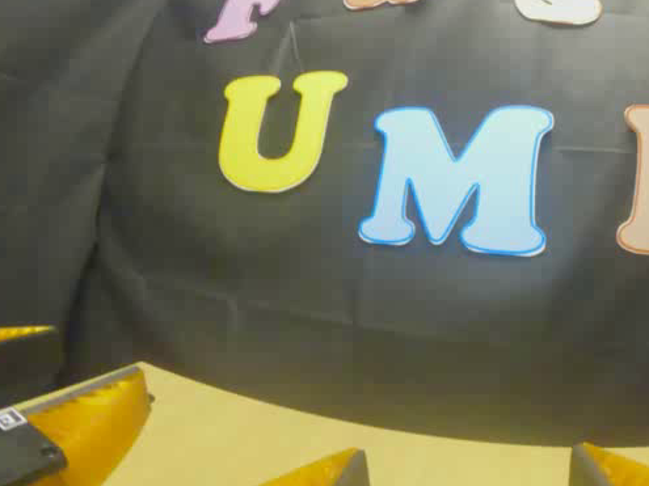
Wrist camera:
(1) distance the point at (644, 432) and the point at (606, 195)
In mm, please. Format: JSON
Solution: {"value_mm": 558}
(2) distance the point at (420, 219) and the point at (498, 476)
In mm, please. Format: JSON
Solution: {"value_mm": 540}
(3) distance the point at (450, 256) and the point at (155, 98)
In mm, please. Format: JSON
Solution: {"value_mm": 956}
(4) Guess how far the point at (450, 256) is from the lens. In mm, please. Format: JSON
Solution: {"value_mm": 759}
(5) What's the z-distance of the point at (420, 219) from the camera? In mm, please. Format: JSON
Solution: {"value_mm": 792}
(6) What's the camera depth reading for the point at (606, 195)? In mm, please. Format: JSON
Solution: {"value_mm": 641}
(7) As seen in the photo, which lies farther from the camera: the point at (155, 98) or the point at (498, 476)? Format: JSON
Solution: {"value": "point at (155, 98)"}
